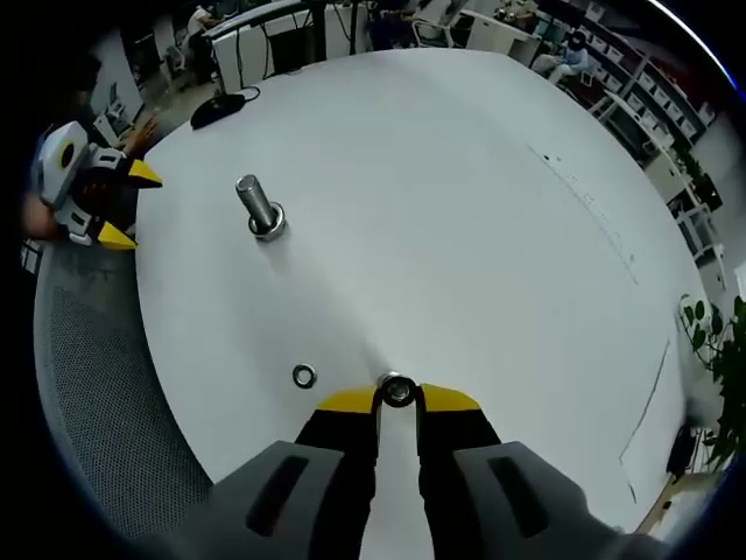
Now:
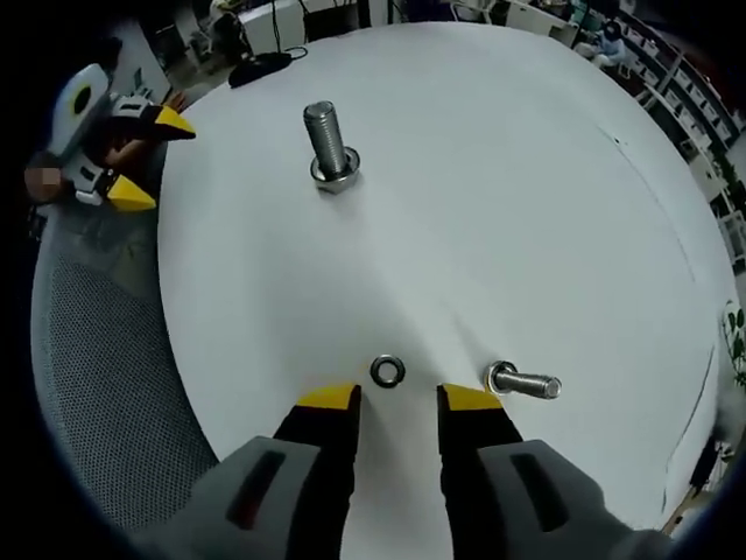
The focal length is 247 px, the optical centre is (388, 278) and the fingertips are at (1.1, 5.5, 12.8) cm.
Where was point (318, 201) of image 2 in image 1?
[257, 248]
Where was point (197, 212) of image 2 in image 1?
[168, 254]
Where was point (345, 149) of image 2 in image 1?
[273, 205]
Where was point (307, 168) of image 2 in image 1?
[246, 222]
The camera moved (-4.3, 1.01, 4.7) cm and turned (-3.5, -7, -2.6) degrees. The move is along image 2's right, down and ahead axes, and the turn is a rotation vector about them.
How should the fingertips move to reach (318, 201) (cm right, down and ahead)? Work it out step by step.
Same point in image 1: (257, 248)
Lens distortion: large, but it has little effect on this depth
Corrected for the turn = (257, 248) rotated by (3.5, 7, 2.6) degrees = (294, 230)
Disparity in y = 230 − 201 = 29 px
Pixels from centre = 230 − 278 = -48 px
Depth = (focal length × move down − pixels from centre × move ahead) / disparity = (247 × 1.01 − (-48) × 4.7) / 29 = (249.47 − (-225.6)) / 29 = 475.07 / 29 = 16.4 cm
Right of the camera ≈ -4.9 cm
Down from the camera ≈ -5.5 cm
Offset = (right, down, depth) − fingertips = (-4.9, -5.5, 16.4) − (1.1, 5.5, 12.8) = (-6.0, -11.0, 3.6) cm
Is that point where the fingertips would close? no
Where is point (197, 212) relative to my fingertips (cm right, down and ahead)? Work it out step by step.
Same point in image 1: (168, 254)
Lens distortion: too large to triangulate
Depth ≈ 17.6 cm
Right of the camera ≈ -18.1 cm
Down from the camera ≈ -6.2 cm
Offset = (right, down, depth) − fingertips = (-18.1, -6.2, 17.6) − (1.1, 5.5, 12.8) = (-19.2, -11.7, 4.8) cm
Is that point where the fingertips would close? no
